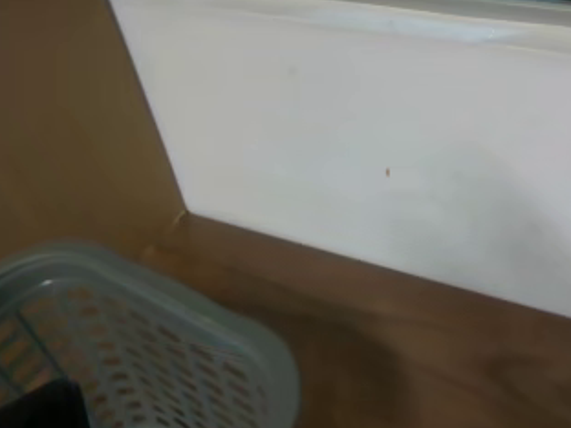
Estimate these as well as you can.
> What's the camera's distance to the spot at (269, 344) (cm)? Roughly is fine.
42 centimetres.
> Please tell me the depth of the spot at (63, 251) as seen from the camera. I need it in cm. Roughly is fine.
52 centimetres or so.
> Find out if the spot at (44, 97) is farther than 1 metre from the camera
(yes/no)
no
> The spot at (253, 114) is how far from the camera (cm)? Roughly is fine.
It's 75 centimetres away.
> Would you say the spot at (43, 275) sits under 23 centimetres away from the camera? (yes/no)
no
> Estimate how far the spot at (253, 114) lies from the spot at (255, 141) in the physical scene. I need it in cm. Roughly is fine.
4 centimetres
